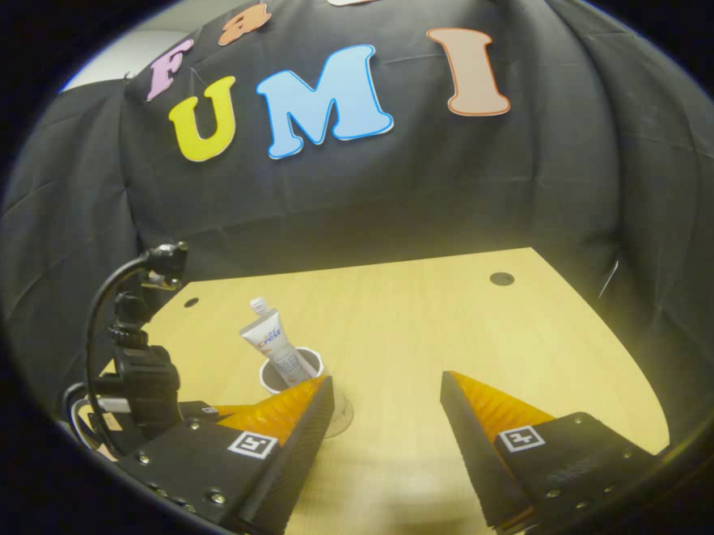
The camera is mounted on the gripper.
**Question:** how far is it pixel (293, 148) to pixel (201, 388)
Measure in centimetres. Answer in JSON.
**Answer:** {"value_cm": 67.3}

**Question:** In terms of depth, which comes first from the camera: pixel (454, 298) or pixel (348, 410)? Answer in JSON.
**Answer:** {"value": "pixel (348, 410)"}

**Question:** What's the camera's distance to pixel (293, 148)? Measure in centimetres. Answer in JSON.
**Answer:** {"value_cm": 62.2}

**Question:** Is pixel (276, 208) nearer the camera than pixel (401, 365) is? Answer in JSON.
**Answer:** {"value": false}

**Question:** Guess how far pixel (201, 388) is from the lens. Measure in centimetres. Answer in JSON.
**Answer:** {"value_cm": 36.3}

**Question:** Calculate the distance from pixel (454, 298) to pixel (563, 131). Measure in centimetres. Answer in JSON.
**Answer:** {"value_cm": 54.0}

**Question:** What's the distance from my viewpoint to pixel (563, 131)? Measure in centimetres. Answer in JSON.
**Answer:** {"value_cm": 38.2}

